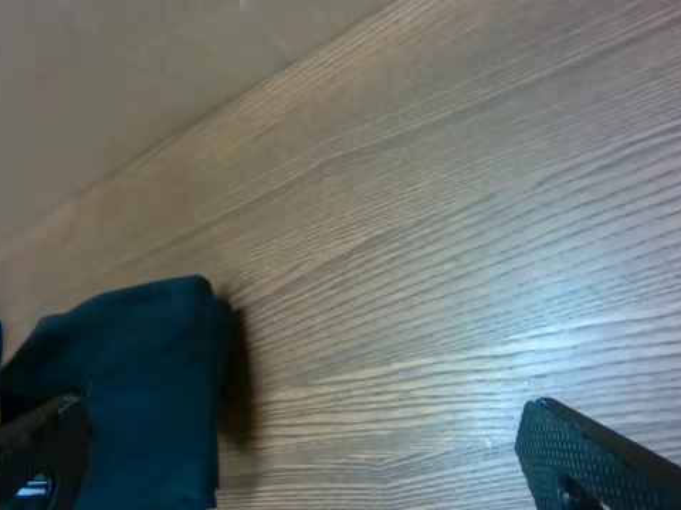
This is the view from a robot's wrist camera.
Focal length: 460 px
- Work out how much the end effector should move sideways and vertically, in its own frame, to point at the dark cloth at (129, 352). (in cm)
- Left by 15.3 cm, down by 17.3 cm
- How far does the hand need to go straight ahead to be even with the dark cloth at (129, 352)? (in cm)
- Roughly 25.4 cm
